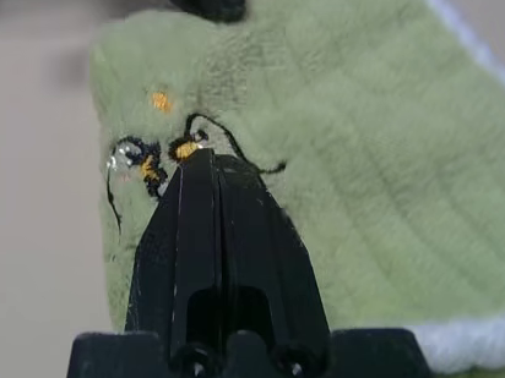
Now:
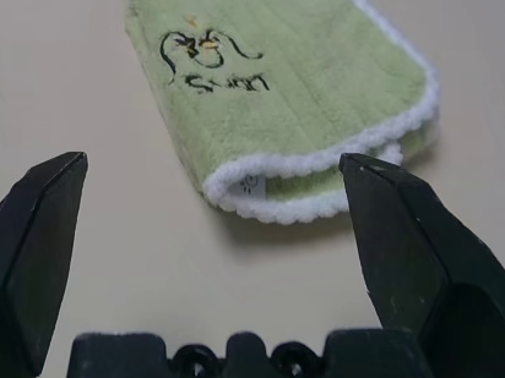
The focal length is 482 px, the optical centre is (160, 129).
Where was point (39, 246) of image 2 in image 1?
on the gripper
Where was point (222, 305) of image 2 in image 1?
out of view
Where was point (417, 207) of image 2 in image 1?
on the gripper
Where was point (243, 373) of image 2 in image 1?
on the gripper
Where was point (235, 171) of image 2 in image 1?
out of view
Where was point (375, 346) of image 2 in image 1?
on the gripper
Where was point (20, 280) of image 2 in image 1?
on the gripper
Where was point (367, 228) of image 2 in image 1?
on the gripper
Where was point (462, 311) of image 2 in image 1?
on the gripper
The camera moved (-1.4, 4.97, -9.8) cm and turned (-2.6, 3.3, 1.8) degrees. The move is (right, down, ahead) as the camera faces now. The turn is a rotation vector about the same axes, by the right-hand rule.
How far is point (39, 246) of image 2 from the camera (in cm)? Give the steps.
Match in image 1: it moves with the camera, so can't triangulate
Depth by eye ≈ 9.2 cm
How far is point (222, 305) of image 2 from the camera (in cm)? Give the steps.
Match in image 1: out of view, so can't triangulate
Depth by eye ≈ 18.3 cm
